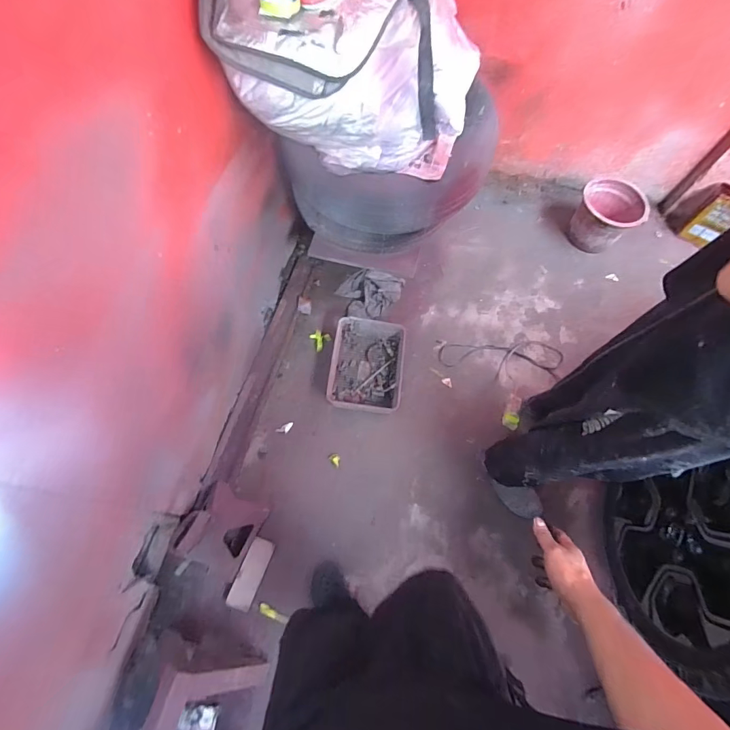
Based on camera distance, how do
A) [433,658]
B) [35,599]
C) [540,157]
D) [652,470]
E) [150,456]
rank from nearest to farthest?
1. [433,658]
2. [35,599]
3. [652,470]
4. [150,456]
5. [540,157]

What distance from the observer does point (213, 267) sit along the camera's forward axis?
1.10 metres

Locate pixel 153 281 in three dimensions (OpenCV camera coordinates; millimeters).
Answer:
(-454, -179, 856)

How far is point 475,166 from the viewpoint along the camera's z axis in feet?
3.69

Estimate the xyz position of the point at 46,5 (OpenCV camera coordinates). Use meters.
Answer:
(-0.424, -0.479, 0.531)

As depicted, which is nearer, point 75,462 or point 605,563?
point 75,462

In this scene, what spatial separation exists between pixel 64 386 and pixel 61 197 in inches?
12.00

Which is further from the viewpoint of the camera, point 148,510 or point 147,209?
point 148,510

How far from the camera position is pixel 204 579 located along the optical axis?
1.21m

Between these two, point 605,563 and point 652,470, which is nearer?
point 652,470

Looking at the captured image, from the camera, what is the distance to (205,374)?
3.893 feet

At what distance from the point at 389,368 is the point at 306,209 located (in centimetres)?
63.4

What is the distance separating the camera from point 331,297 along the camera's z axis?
1.65 m

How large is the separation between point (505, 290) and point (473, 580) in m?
1.10

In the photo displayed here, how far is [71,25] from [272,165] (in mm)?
797

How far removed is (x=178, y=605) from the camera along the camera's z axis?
1.18 m

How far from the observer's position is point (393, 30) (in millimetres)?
839

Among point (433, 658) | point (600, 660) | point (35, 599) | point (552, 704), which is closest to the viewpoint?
point (600, 660)

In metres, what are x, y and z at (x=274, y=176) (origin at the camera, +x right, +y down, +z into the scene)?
(-0.317, -0.658, 1.390)

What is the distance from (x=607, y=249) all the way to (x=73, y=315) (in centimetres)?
196.1

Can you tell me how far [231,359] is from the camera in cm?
135.7

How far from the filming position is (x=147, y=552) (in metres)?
1.18

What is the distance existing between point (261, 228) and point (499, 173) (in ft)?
4.03
